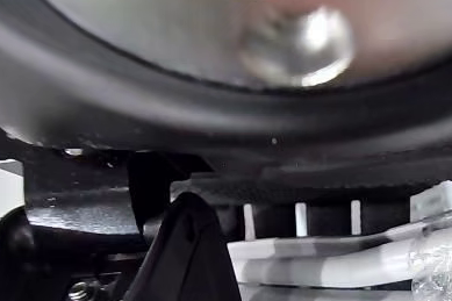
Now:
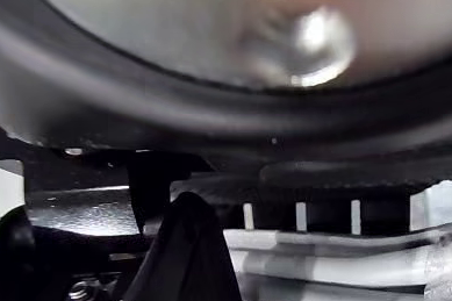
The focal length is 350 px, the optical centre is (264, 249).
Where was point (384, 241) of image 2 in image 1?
moved
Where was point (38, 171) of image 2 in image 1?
on the gripper
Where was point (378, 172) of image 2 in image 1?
on the gripper
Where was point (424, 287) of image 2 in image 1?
moved
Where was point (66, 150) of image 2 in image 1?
on the gripper
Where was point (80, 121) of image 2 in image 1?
on the gripper
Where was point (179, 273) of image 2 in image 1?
on the gripper
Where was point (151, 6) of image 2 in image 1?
on the gripper
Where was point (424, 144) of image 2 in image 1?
on the gripper
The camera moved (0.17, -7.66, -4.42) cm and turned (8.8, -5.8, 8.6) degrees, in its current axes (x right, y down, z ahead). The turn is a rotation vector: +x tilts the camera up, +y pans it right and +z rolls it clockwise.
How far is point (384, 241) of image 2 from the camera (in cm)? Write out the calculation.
In image 1: it moved, so can't triangulate
Depth ≈ 8.9 cm
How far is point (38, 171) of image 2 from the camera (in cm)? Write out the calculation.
In image 1: it moves with the camera, so can't triangulate
Depth ≈ 6.2 cm
